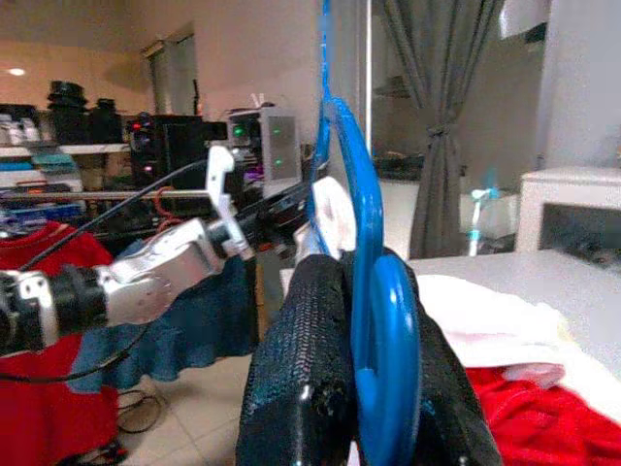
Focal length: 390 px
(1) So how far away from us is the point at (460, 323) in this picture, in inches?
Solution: It's roughly 18.2 in from the lens.
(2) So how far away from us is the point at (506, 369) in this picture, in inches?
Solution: It's roughly 16.4 in from the lens.
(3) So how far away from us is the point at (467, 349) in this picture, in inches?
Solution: It's roughly 16.9 in from the lens.
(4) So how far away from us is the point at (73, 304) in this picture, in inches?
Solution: It's roughly 14.0 in from the lens.
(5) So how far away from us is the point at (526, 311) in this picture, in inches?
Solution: It's roughly 18.7 in from the lens.
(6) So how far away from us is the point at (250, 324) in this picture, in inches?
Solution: It's roughly 39.6 in from the lens.
